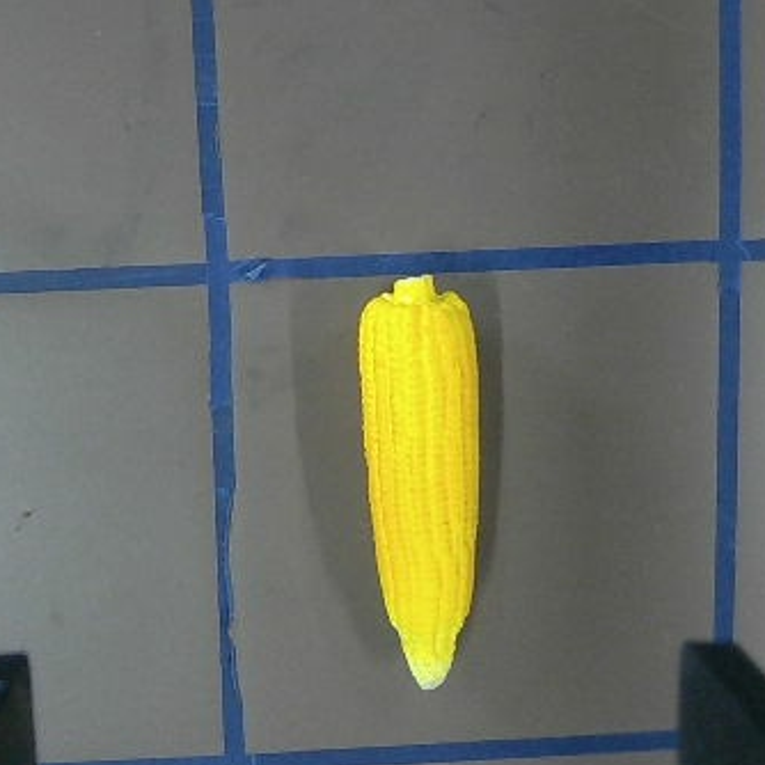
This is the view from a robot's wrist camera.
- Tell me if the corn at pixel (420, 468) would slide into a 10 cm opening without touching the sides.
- Yes
